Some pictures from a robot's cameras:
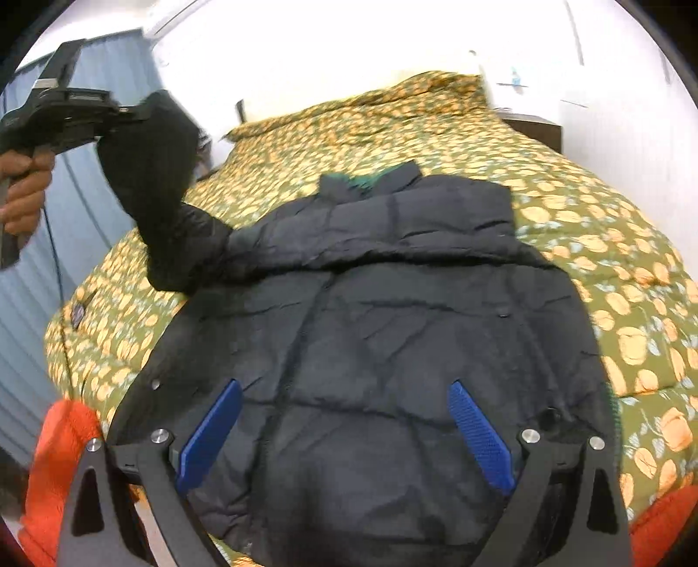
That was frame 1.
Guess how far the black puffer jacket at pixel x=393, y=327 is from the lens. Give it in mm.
210
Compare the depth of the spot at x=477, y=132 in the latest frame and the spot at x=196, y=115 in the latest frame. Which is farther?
spot at x=196, y=115 in the latest frame
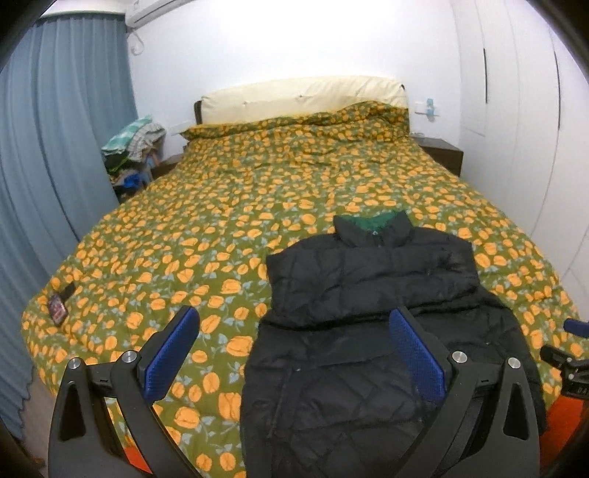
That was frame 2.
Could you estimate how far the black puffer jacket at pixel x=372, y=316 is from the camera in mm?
358
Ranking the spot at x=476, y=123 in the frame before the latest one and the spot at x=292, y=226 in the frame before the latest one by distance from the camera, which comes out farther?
spot at x=476, y=123 in the frame before the latest one
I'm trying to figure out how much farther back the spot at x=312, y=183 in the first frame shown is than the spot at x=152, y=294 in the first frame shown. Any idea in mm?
202
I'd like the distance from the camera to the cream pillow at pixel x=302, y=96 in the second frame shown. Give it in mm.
1383
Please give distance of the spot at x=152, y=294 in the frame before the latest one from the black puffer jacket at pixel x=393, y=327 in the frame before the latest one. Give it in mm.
503
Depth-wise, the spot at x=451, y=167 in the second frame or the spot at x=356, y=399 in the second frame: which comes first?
spot at x=356, y=399 in the second frame
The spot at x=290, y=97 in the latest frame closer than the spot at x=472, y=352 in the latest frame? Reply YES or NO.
NO
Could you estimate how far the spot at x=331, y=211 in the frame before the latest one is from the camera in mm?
427
